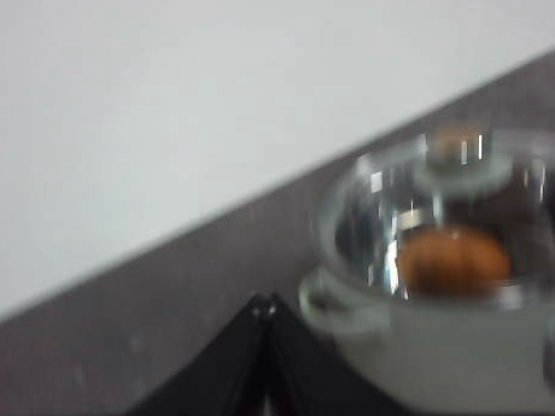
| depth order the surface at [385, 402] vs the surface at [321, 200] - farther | surface at [321, 200] |
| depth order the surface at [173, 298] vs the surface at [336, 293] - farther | surface at [173, 298] |
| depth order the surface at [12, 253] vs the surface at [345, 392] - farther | surface at [12, 253] |
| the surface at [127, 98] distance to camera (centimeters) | 69 |
